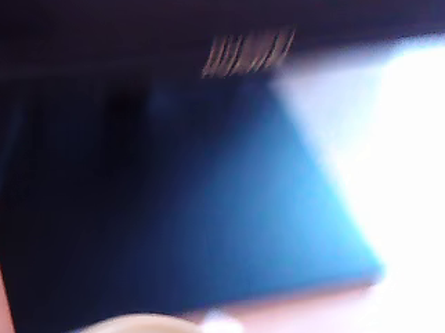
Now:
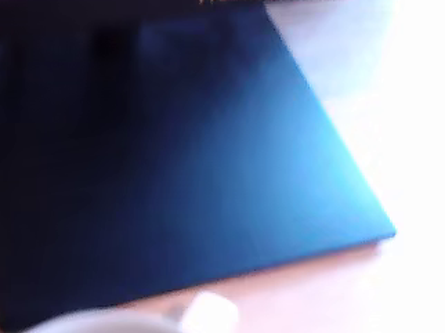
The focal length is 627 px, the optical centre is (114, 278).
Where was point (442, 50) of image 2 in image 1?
[431, 109]
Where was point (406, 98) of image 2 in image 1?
[398, 152]
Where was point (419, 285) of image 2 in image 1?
[412, 321]
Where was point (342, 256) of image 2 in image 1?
[339, 294]
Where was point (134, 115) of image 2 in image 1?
[145, 165]
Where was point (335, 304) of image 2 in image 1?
out of view
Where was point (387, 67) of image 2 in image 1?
[379, 124]
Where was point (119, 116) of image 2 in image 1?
[131, 166]
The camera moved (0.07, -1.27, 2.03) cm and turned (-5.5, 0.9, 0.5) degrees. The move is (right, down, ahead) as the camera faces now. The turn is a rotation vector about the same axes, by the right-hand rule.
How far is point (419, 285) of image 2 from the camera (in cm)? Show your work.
In image 1: (412, 321)
Lens distortion: small
Without the rotation = (412, 321) rotated by (5.5, -0.9, -0.5) degrees = (400, 258)
Disparity in y = 258 - 285 = -27 px
Pixels from centre = 258 - 278 = -20 px
Depth = (focal length * move down - pixels from centre * move ahead) / disparity = (627 * (-1.27) - (-20) * 2.03) / (-27) = (-796.29 - (-40.6)) / (-27) = -755.69 / (-27) = 28.0 cm
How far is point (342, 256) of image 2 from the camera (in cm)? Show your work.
In image 1: (339, 294)
Lens distortion: small
Without the rotation = (339, 294) rotated by (5.5, -0.9, -0.5) degrees = (328, 232)
Disparity in y = 232 - 256 = -24 px
Pixels from centre = 232 - 278 = -46 px
Depth = (focal length * move down - pixels from centre * move ahead) / disparity = (627 * (-1.27) - (-46) * 2.03) / (-24) = (-796.29 - (-93.38)) / (-24) = -702.91 / (-24) = 29.3 cm
